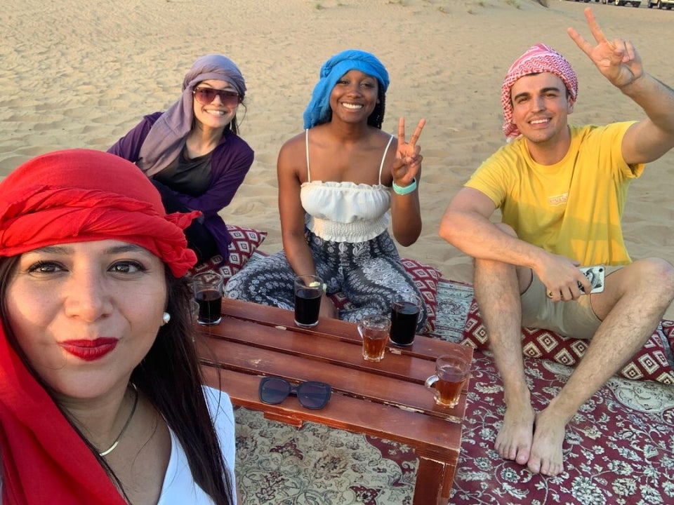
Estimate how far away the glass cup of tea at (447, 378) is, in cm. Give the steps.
Edge pixels: (456, 355), (437, 404)
Actual span ≈ 18.8 cm
Apparent span = √((456 − 437)² + (404 − 355)²) = 53 px
Focal length ≈ 560 px
Depth = focal length × actual span ÷ apparent span = 560 × 18.8 ÷ 53 = 198.6 cm
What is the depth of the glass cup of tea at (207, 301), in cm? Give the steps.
Edge pixels: (208, 271), (208, 325)
Actual span ≈ 23.7 cm
Apparent span = 325 − 271 = 54 px
Depth = focal length × actual span ÷ apparent span = 560 × 23.7 ÷ 54 = 245.8 cm
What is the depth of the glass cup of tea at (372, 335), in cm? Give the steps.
Edge pixels: (373, 315), (373, 361)
Actual span ≈ 18.6 cm
Apparent span = 361 − 315 = 46 px
Depth = focal length × actual span ÷ apparent span = 560 × 18.6 ÷ 46 = 226.4 cm
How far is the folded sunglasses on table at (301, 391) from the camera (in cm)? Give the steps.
Edge pixels: (258, 388), (330, 397)
Actual span ≈ 26.4 cm
Apparent span = √((330 − 258)² + (397 − 388)²) = 73 px
Depth = focal length × actual span ÷ apparent span = 560 × 26.4 ÷ 73 = 202.5 cm
